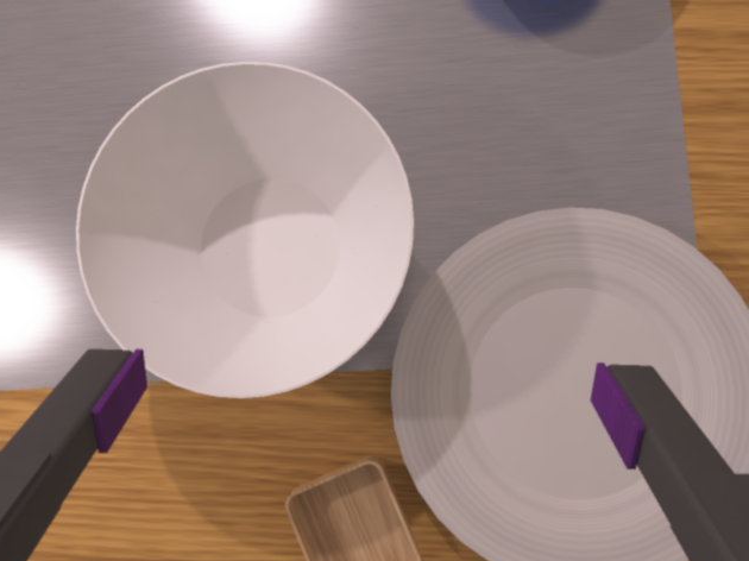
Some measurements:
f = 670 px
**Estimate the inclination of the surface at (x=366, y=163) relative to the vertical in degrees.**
31

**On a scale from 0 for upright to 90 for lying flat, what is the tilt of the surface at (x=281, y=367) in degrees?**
31

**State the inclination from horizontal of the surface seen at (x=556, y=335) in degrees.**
0

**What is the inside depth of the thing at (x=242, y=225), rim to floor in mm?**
68

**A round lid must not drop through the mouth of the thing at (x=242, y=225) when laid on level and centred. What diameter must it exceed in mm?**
168

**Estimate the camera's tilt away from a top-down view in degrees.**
7

